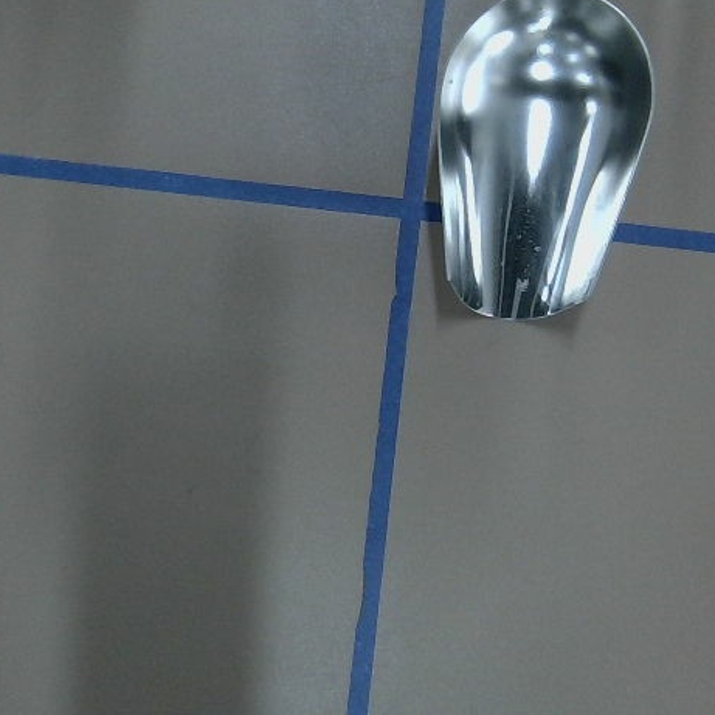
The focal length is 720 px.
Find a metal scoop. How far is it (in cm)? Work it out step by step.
Position in the image: (548, 82)
Endpoints: (439, 140), (639, 149)
Size in the image = √((639 - 439)² + (149 - 140)²) = 200 px
Real size ≈ 9.1 cm
Distance = focal length · real size / size in the image = 720 · 9.1 / 200 = 32.8 cm
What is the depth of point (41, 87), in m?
0.36
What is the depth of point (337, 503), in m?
0.35
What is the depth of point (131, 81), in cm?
35.9
